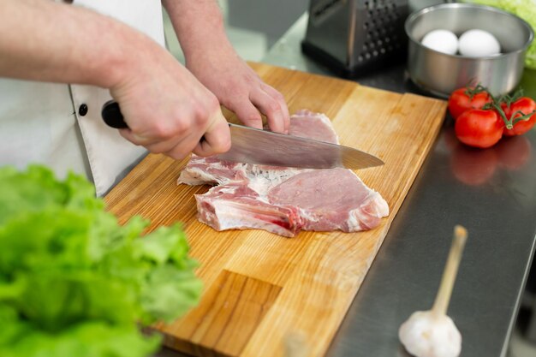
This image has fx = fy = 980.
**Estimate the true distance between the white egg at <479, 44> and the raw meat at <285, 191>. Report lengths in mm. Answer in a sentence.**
The white egg at <479, 44> and the raw meat at <285, 191> are 380 millimetres apart.

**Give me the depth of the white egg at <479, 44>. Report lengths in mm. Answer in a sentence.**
The white egg at <479, 44> has a depth from the camera of 1328 millimetres.

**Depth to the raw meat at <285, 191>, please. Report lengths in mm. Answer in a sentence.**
From where the picture was taken, the raw meat at <285, 191> is about 1139 millimetres away.

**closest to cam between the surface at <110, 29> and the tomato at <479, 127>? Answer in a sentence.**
The surface at <110, 29> and the tomato at <479, 127> differ in depth, and the closer of them is the surface at <110, 29>.

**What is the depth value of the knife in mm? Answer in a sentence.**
The camera's distance to the knife comes out to 1141 millimetres.

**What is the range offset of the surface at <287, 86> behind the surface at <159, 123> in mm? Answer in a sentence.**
The camera's distance to the surface at <287, 86> is greater than its distance to the surface at <159, 123> by 364 millimetres.

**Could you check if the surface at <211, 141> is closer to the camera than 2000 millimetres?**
yep

